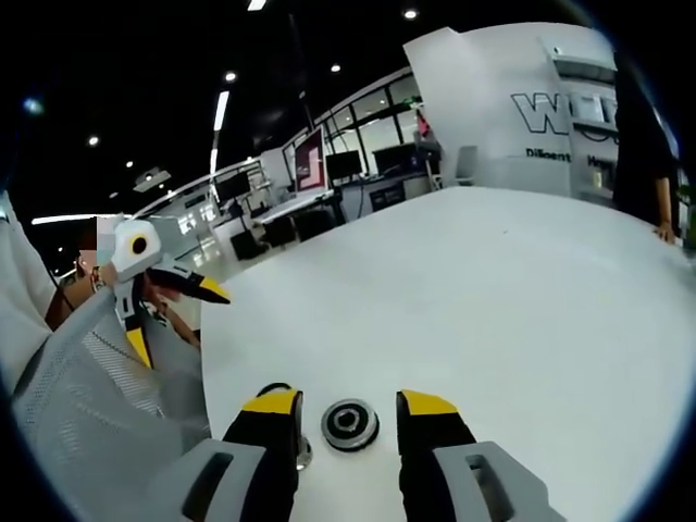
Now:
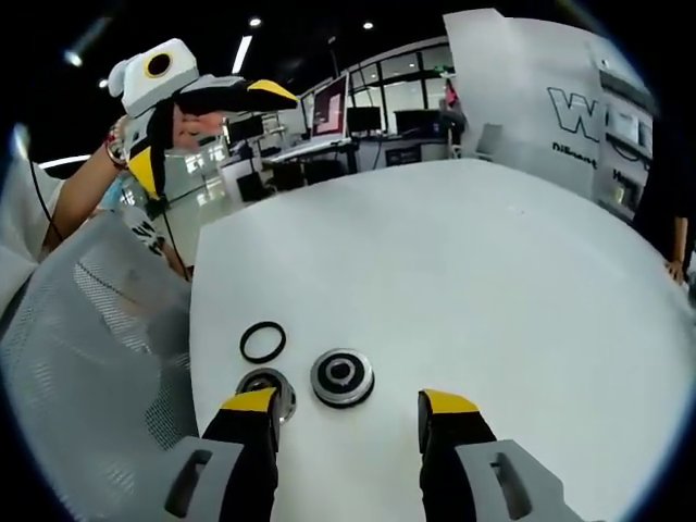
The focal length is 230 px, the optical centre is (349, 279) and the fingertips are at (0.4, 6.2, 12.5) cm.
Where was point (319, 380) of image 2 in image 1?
[328, 429]
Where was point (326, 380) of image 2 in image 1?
[335, 428]
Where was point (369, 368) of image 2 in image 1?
[372, 412]
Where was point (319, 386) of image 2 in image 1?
[329, 435]
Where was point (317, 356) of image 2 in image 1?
[324, 409]
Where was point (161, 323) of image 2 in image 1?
[174, 388]
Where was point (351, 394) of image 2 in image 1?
[359, 438]
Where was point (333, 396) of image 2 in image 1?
[343, 442]
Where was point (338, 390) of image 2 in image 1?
[347, 436]
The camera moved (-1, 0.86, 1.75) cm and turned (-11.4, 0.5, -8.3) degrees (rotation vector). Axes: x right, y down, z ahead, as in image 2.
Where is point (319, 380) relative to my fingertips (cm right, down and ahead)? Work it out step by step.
Same point in image 1: (328, 429)
Lens distortion: too large to triangulate
Depth ≈ 14.1 cm
Right of the camera ≈ -2.0 cm
Down from the camera ≈ 6.6 cm
From the fingertips = (right, down, depth) - fingertips = (-2.0, 6.6, 14.1) - (0.4, 6.2, 12.5) = (-2.4, 0.4, 1.6) cm
Between the fingers? no
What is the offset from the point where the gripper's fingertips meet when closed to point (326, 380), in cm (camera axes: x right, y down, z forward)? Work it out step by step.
Same point in image 1: (335, 428)
Lens distortion: too large to triangulate
Depth ≈ 14.0 cm
Right of the camera ≈ -1.5 cm
Down from the camera ≈ 6.6 cm
From the fingertips = (right, down, depth) - fingertips = (-1.5, 6.6, 14.0) - (0.4, 6.2, 12.5) = (-1.9, 0.4, 1.5) cm
Between the fingers? maybe
